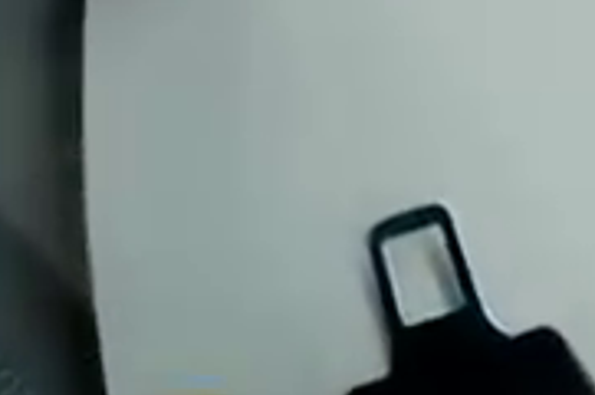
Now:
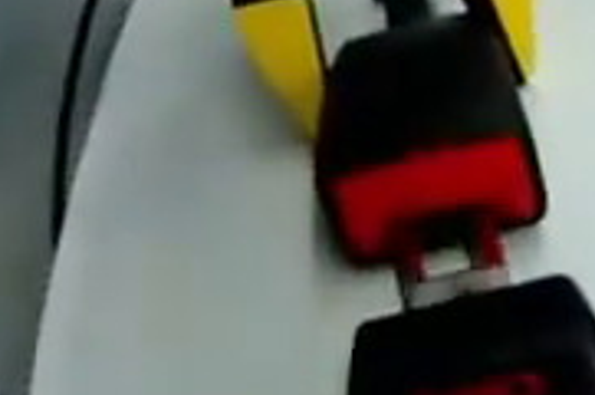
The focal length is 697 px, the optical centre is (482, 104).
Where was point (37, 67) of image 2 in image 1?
out of view
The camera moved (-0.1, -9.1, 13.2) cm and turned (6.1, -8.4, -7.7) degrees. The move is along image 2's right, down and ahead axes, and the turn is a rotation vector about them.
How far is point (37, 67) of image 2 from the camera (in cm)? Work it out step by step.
In image 1: out of view, so can't triangulate
Estimated depth ≈ 24.3 cm
